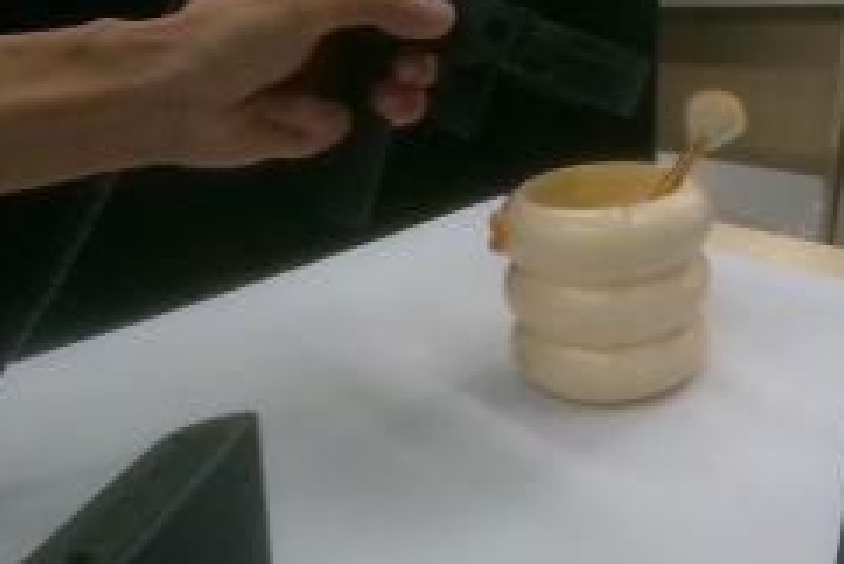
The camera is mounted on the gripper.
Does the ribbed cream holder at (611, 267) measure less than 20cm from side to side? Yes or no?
yes
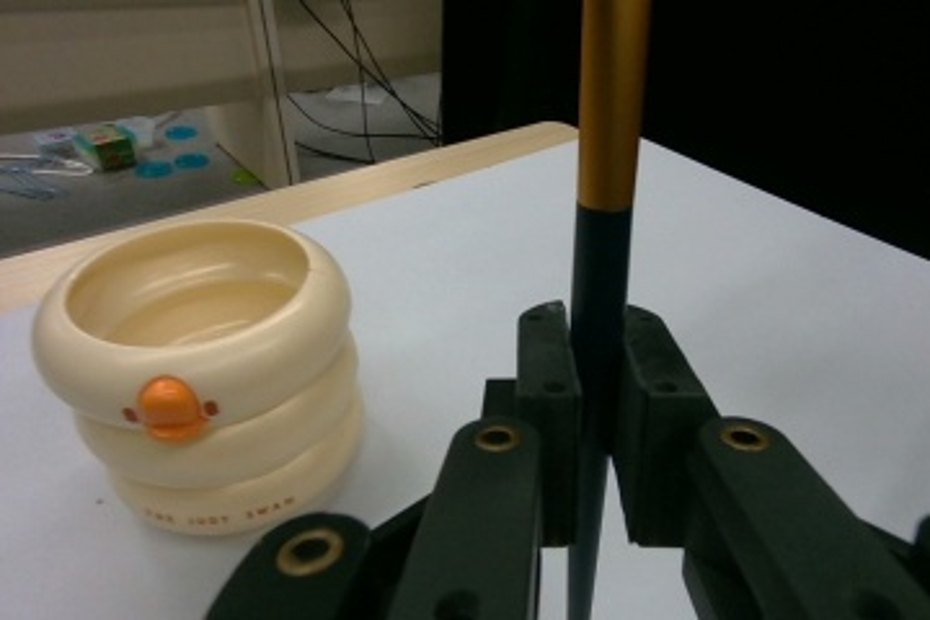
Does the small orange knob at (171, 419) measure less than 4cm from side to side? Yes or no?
yes
